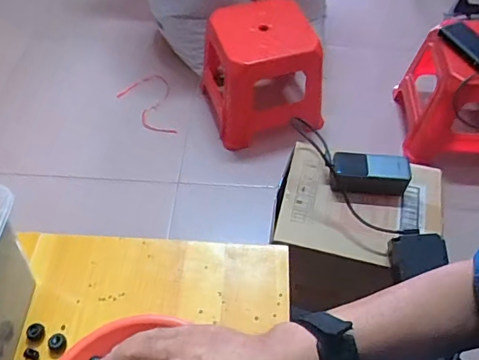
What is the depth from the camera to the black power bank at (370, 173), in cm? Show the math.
Edge pixels: (334, 169), (411, 174)
True span parallel to the image plane ≈ 13.5 cm
Apparent span = √((411 − 334)² + (174 − 169)²) = 77 px
Focal length ≈ 450 px
Distance = focal length × true span ÷ apparent span = 450 × 13.5 ÷ 77 = 78.9 cm
